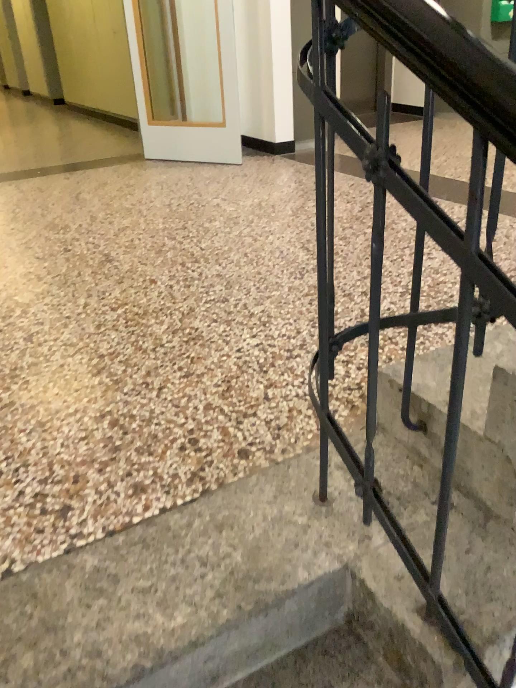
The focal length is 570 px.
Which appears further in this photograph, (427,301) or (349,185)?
(349,185)

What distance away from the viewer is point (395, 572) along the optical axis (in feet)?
3.28

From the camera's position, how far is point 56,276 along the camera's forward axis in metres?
2.47

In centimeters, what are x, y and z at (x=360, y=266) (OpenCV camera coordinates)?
(43, -29, 239)

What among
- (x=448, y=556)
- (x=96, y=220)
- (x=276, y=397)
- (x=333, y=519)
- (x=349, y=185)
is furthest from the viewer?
(x=349, y=185)

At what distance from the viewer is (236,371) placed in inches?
65.9

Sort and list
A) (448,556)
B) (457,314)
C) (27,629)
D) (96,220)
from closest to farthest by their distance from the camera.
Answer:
(457,314) < (27,629) < (448,556) < (96,220)

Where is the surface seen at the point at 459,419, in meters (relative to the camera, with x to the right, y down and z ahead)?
(0.39, 0.16, 1.11)

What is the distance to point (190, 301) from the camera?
2.14m

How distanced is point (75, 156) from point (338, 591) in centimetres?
463

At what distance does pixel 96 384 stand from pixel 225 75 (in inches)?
123

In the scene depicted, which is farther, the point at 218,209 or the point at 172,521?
the point at 218,209

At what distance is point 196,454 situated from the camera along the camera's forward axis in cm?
135

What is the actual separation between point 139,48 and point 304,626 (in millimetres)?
4403

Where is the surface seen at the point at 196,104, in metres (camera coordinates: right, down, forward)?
(-0.49, -1.88, 4.65)

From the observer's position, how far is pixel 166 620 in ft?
3.11

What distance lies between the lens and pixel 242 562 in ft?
3.45

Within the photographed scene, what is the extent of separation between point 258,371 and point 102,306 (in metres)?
0.78

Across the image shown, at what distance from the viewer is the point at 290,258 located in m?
2.49

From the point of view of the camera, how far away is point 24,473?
4.34 feet

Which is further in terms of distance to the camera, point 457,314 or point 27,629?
point 27,629

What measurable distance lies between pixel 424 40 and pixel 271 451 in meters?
0.95

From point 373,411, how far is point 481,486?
0.29 m
